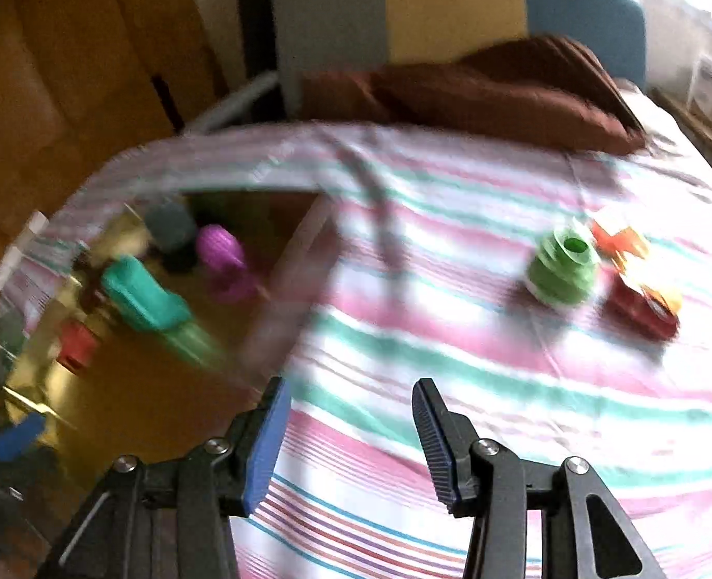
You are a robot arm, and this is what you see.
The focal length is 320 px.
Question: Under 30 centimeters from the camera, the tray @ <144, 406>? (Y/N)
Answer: Y

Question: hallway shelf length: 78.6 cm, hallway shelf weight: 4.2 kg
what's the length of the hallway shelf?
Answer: 78.6 cm

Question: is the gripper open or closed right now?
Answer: the gripper is open.

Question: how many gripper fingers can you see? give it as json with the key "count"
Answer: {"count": 2}

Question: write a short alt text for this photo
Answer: a robot gripper over a striped cloth, with a box of colourful objects on the left and a few more items on the right.

